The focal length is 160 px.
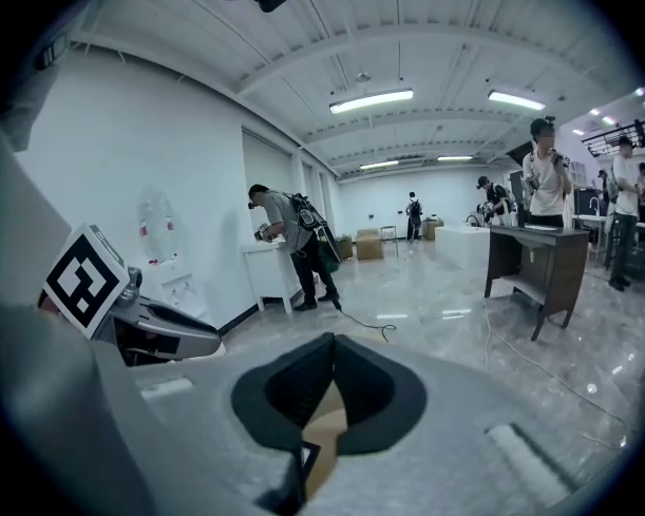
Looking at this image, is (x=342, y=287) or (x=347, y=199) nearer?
(x=342, y=287)

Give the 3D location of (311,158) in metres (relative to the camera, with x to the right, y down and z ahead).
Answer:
(-0.292, -2.503, 3.634)

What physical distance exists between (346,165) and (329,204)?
1.37 meters

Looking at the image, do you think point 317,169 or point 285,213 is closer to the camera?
point 285,213

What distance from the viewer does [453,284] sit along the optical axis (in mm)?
1651

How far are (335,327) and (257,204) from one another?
1455 mm

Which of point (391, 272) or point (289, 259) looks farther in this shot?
point (391, 272)

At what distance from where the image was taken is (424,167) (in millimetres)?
4057

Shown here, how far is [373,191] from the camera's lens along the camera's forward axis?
4791 mm

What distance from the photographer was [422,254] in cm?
320.0

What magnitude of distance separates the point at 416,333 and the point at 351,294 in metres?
1.00

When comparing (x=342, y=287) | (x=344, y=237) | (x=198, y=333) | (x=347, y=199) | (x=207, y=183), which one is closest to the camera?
(x=198, y=333)

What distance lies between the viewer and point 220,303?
145.2 cm

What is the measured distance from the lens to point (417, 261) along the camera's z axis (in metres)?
2.85

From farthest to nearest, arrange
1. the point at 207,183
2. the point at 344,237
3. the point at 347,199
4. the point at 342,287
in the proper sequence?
1. the point at 347,199
2. the point at 344,237
3. the point at 342,287
4. the point at 207,183

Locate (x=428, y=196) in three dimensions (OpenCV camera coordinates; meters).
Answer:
(3.401, -1.974, 4.344)

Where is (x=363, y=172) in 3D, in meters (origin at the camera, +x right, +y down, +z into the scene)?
(1.301, -2.749, 4.632)

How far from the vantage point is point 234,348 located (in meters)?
1.24

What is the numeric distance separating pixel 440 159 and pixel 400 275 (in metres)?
4.47

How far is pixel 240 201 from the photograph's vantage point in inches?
68.36

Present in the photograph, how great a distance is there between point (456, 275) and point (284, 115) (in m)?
3.73

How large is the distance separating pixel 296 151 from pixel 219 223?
8.151 feet

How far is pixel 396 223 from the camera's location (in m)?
4.78
